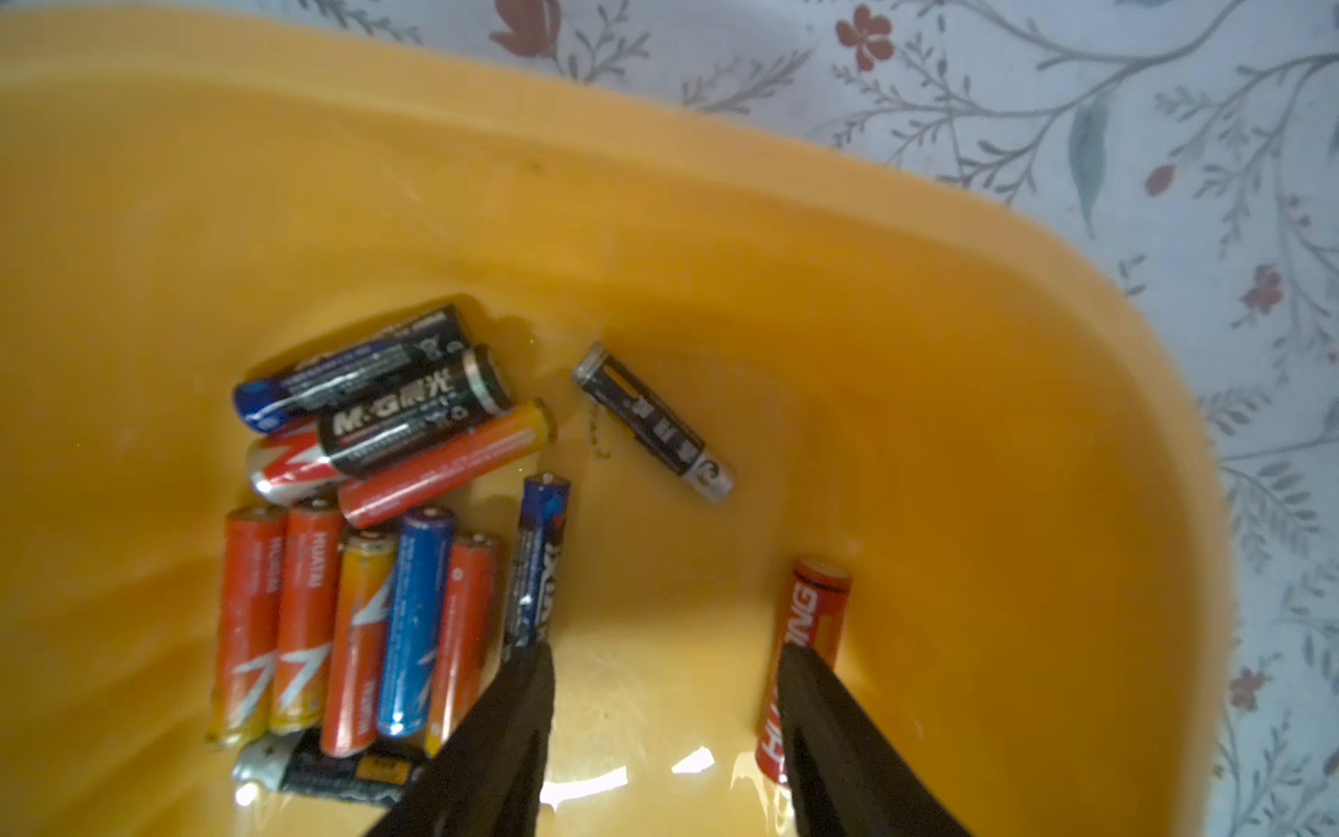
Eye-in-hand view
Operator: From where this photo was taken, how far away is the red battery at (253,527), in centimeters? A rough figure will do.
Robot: 9 centimeters
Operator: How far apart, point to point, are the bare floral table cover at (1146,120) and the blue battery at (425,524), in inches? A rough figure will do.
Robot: 8 inches
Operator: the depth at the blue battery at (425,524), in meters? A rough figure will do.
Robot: 0.09 meters
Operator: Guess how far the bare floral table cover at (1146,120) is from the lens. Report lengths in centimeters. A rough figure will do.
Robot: 13 centimeters
